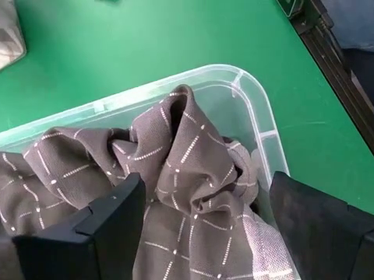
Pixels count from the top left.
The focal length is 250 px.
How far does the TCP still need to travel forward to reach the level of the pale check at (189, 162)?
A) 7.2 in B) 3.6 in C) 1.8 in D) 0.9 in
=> C
